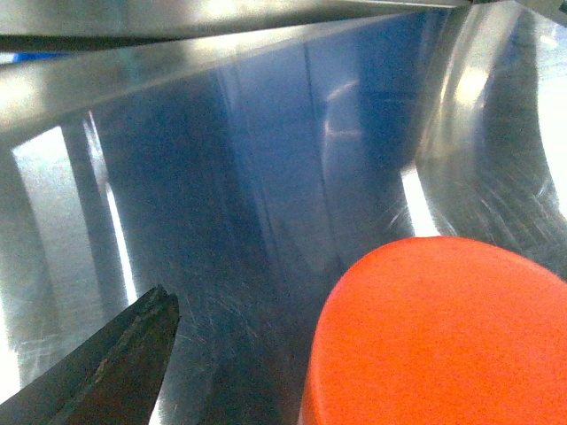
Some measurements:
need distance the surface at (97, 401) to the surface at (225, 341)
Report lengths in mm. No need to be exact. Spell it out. fifty-nine millimetres
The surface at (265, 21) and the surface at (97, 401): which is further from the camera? the surface at (265, 21)
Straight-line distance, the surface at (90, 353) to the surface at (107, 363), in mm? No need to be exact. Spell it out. four millimetres
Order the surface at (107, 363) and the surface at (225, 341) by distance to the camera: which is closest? the surface at (107, 363)
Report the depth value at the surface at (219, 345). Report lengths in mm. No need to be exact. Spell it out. one hundred twenty millimetres
